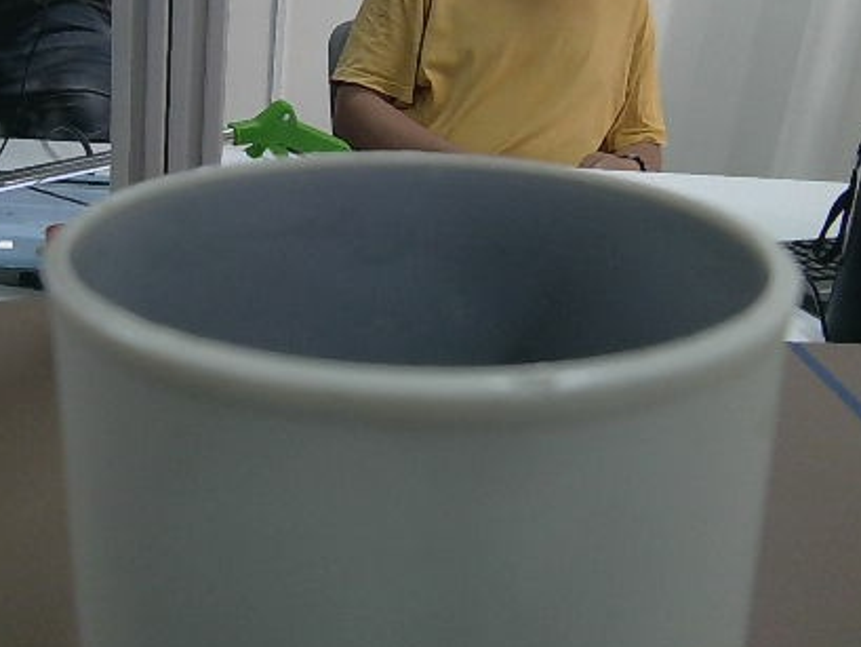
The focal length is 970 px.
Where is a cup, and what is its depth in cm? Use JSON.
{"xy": [417, 418], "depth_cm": 8.1}
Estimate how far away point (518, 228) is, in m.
0.14
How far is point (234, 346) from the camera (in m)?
0.14
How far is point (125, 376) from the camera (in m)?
0.09
